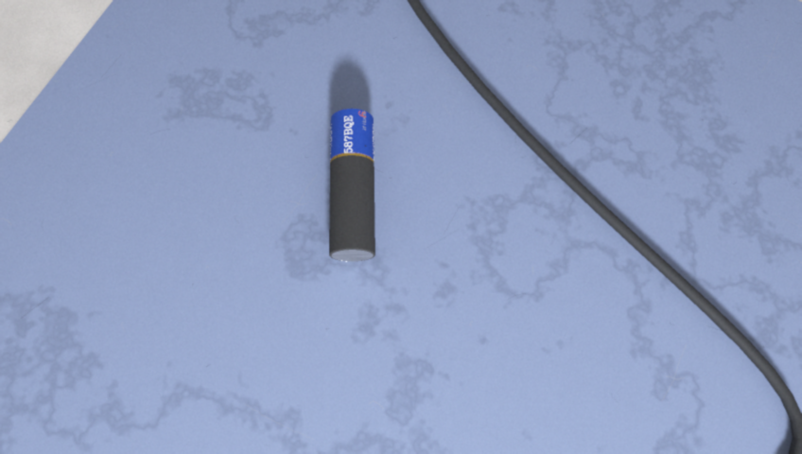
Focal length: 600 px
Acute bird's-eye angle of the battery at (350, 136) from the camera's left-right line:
88 degrees
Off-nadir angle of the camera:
19 degrees
